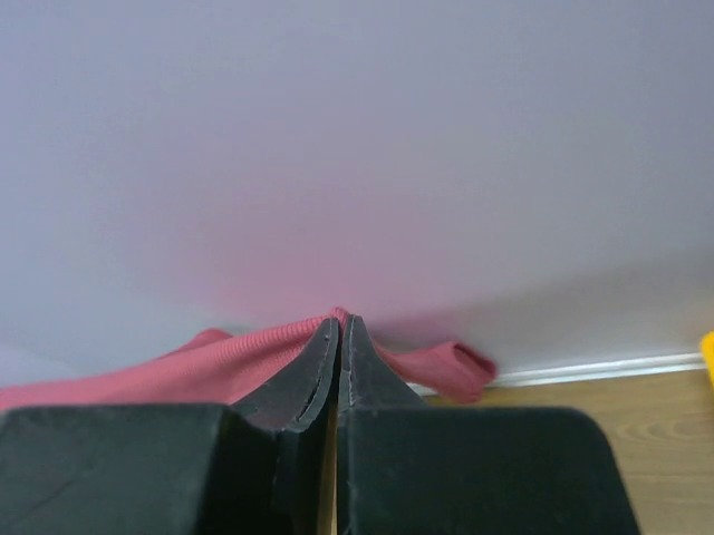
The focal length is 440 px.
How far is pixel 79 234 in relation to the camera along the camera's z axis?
17.29 inches

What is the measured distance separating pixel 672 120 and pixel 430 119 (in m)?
0.140

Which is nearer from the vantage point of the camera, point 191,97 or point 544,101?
point 544,101

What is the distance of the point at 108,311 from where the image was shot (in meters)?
0.581

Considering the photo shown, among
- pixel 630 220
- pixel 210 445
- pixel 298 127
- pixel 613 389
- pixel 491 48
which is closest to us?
pixel 210 445

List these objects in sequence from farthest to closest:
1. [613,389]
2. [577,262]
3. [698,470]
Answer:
[613,389] → [698,470] → [577,262]

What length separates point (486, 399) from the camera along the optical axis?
559mm

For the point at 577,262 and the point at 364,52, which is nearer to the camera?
the point at 364,52

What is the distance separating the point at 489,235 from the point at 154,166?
0.274 m

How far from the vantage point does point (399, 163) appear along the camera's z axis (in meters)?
0.309

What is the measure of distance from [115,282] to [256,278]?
18.6 cm

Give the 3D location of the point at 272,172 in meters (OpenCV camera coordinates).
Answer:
(-0.065, -0.075, 0.334)

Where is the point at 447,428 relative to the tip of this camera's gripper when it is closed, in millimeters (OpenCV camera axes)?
(12, -7, -116)

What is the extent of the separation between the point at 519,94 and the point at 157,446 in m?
0.272

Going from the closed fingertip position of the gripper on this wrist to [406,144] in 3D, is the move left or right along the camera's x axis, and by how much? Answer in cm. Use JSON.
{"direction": "right", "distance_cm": 3.7}

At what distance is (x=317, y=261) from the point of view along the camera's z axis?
420mm

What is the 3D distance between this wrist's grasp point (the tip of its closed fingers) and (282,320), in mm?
395

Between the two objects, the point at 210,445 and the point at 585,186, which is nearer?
the point at 210,445

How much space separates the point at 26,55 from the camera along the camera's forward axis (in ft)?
0.921

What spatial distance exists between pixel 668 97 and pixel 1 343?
0.940 meters

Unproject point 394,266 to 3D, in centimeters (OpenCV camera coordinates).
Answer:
(3.3, -0.3, 41.0)

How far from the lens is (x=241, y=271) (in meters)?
0.454

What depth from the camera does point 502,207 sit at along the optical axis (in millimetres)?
329

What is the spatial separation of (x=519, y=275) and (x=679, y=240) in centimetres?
12.2

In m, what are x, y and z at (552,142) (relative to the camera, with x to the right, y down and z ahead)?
(0.122, -0.081, 0.277)

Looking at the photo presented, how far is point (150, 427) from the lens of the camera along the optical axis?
33 mm

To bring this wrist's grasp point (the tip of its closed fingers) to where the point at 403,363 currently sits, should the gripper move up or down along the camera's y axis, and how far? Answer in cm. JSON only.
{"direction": "down", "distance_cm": 8.9}
